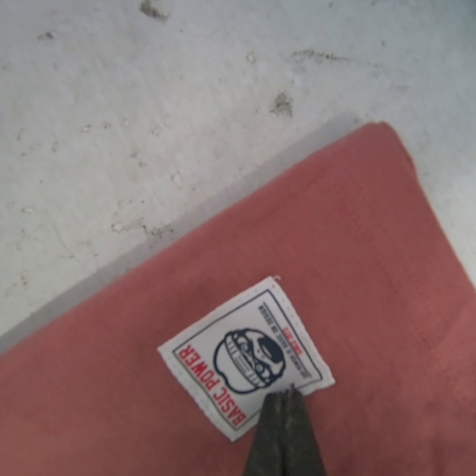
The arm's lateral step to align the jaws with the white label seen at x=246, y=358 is 1.2 cm left.
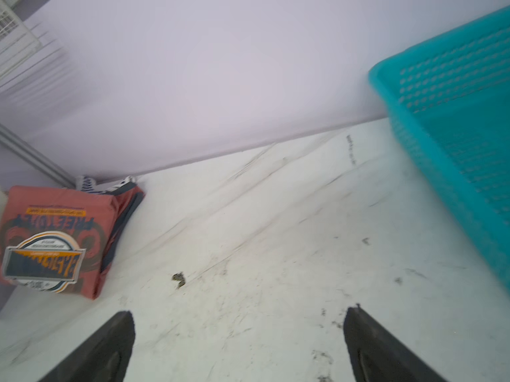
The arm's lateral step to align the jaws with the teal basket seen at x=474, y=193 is 22.0 cm right.
